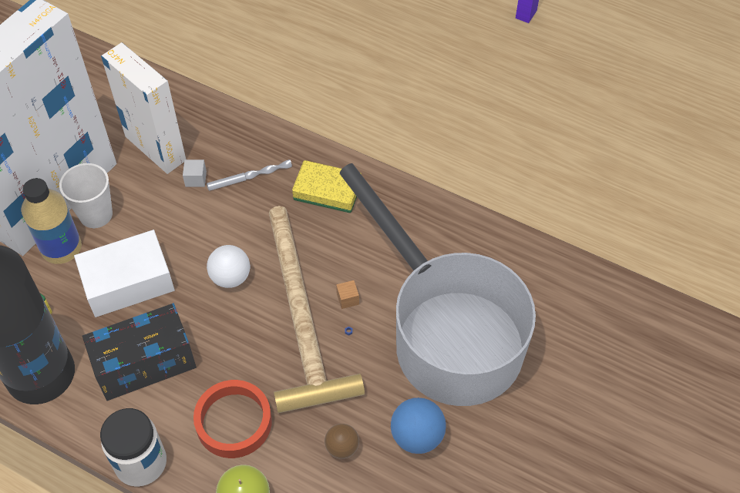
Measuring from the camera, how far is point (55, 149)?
1.40 m

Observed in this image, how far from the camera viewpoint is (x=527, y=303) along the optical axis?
4.354 feet

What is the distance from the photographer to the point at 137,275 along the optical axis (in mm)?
1385

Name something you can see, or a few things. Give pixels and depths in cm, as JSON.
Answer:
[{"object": "pot", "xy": [454, 316], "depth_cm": 140.4}]

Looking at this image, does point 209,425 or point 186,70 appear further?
point 186,70

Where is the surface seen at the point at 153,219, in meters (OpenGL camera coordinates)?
(-0.301, 0.038, -1.491)

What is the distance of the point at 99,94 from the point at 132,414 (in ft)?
1.94

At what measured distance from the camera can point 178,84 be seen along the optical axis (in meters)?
1.63

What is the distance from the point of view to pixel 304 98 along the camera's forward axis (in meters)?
2.49

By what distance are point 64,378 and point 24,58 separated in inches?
15.53

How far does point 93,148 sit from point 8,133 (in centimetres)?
17.8

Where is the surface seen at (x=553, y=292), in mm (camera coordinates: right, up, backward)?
(245, -61, -1428)

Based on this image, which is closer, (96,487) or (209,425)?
(209,425)

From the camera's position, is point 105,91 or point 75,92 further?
point 105,91

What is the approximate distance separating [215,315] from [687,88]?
1.52 m

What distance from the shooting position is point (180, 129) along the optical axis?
5.180 ft

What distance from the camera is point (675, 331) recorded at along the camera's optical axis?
1.40 metres

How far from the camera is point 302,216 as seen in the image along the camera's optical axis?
4.902 ft
